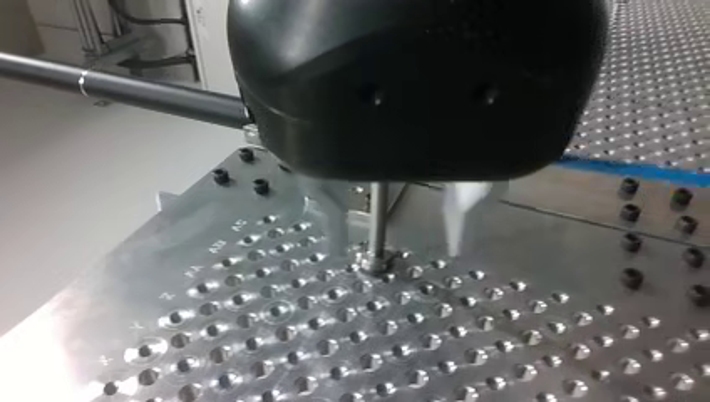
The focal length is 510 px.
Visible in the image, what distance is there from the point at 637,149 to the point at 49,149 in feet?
6.139

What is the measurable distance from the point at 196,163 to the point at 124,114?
49.2 centimetres

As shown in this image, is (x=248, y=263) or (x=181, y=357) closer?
(x=181, y=357)

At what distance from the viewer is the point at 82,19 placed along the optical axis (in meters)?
1.838

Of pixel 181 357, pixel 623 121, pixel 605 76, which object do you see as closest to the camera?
pixel 181 357

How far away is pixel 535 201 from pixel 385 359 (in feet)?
0.493

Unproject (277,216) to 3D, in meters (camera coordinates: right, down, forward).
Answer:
(-0.048, 0.003, 0.294)

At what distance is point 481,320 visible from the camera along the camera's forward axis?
9.16 inches

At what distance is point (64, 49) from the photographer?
7.738 feet

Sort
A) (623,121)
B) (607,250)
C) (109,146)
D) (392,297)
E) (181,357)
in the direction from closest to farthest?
(181,357)
(392,297)
(607,250)
(623,121)
(109,146)

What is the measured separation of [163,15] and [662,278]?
2.161m

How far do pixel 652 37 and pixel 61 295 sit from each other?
0.611 meters

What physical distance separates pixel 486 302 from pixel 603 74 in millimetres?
334

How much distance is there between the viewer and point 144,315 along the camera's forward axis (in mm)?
233

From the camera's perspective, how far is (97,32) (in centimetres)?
189.9

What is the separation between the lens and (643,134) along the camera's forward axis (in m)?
0.379

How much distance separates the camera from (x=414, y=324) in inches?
9.07

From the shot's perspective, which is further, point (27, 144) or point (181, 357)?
point (27, 144)

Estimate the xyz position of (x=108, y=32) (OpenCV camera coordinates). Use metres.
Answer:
(-1.002, -0.716, 2.039)

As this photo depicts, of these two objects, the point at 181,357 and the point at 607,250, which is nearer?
the point at 181,357

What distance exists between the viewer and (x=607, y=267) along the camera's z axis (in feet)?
0.861

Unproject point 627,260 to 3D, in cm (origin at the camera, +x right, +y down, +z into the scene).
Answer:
(14.0, 2.5, 26.7)

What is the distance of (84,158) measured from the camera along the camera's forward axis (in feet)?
5.582
